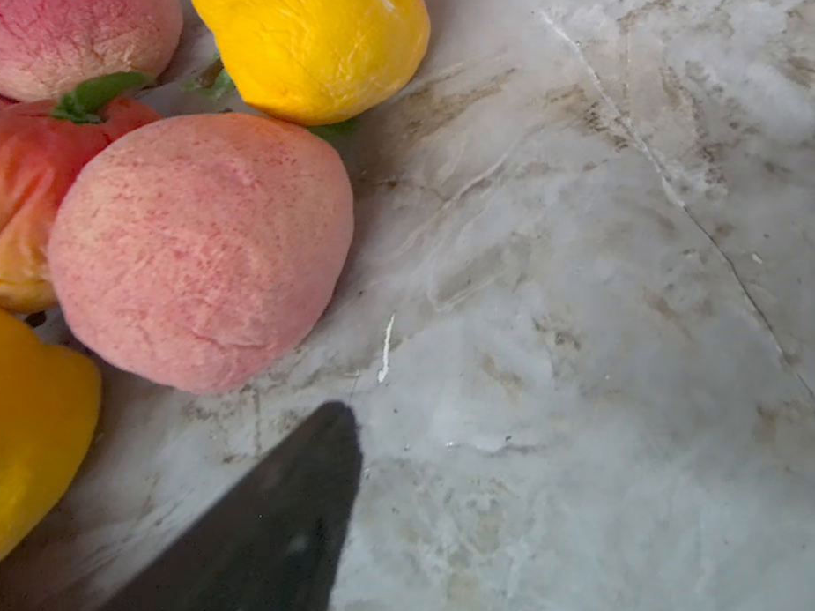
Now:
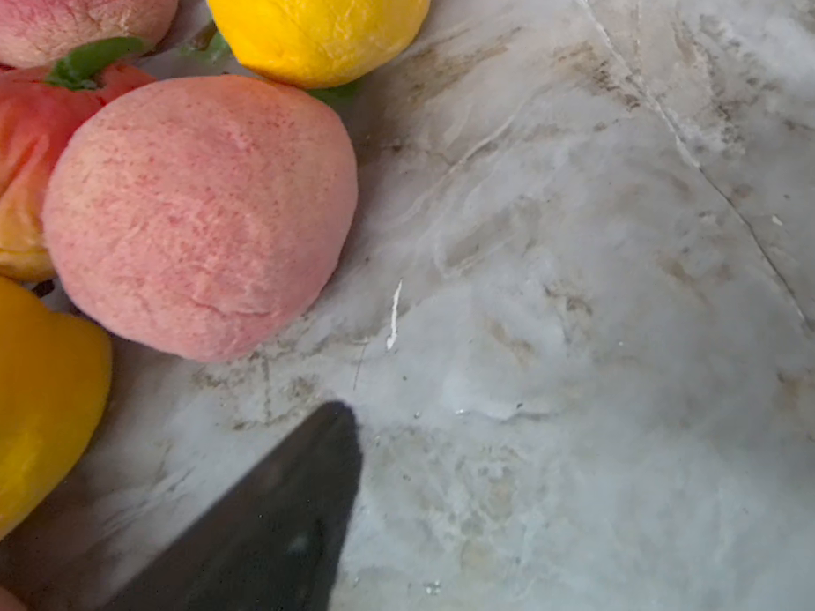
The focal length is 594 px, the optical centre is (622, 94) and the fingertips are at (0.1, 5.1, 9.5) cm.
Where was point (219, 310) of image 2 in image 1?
[218, 343]
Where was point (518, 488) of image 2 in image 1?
[505, 521]
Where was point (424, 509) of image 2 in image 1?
[412, 542]
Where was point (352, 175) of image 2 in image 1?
[349, 210]
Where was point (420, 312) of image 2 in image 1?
[412, 345]
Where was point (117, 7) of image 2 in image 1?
[121, 42]
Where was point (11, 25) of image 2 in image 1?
[17, 59]
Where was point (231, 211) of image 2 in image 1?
[235, 245]
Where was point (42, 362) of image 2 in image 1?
[34, 394]
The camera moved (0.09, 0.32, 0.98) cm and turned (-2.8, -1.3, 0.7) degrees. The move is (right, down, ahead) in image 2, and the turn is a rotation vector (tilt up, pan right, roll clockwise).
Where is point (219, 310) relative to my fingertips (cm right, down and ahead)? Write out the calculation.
Same point in image 1: (218, 343)
Lens distortion: small
Without the rotation = (218, 343) rotated by (2.8, 1.3, -0.7) degrees = (248, 311)
Parallax in x = 248 − 219 = 29 px
Pixels from centre = 248 − 622 = -374 px
Depth = (focal length × move right − pixels from centre × move ahead) / parallax = (594 × 0.09 − (-374) × 0.98) / 29 = (53.46 − (-366.52)) / 29 = 419.98 / 29 = 14.5 cm
Right of the camera ≈ -9.9 cm
Down from the camera ≈ 4.9 cm
Offset = (right, down, depth) − fingertips = (-9.9, 4.9, 14.5) − (0.1, 5.1, 9.5) = (-10.0, -0.2, 5.0) cm
Would the fingertips close on that exact spot? no
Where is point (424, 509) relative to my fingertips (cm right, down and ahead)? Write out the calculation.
Same point in image 1: (412, 542)
Lens distortion: small
Without the rotation = (412, 542) rotated by (2.8, 1.3, -0.7) degrees = (439, 497)
Parallax in x = 439 − 424 = 15 px
Pixels from centre = 439 − 622 = -183 px
Depth = (focal length × move right − pixels from centre × move ahead) / parallax = (594 × 0.09 − (-183) × 0.98) / 15 = (53.46 − (-179.34)) / 15 = 232.8 / 15 = 15.5 cm
Right of the camera ≈ -5.2 cm
Down from the camera ≈ 10.1 cm
Offset = (right, down, depth) − fingertips = (-5.2, 10.1, 15.5) − (0.1, 5.1, 9.5) = (-5.3, 5.0, 6.0) cm
Would the fingertips close on that exact spot? no
